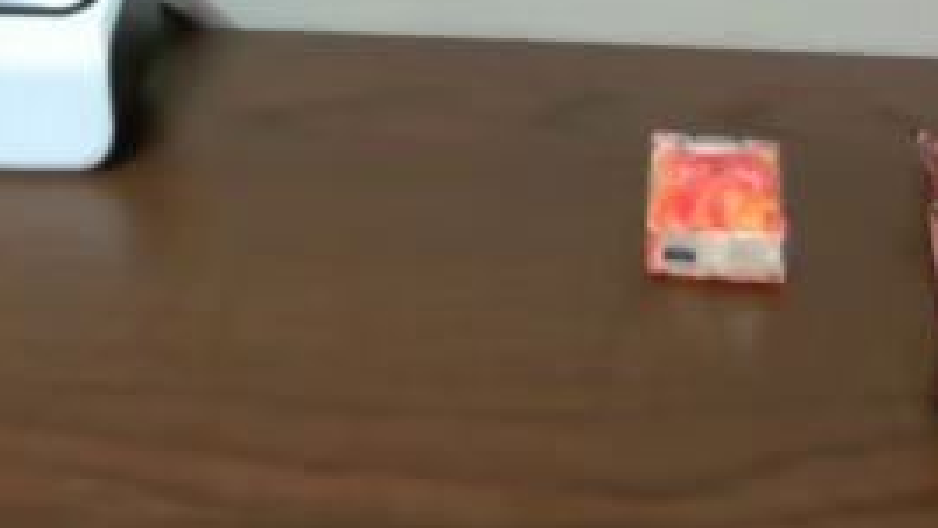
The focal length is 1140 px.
**Question:** Which way should the orange box at 719,180 be pushed to move it toward the nearest side edge of the photo, left or right?
A: right
B: left
**Answer:** A

**Question:** Would a gripper entering from the left border of the photo reach the white box-shaped scanner sooner than one entering from the right border?
A: no
B: yes
**Answer:** B

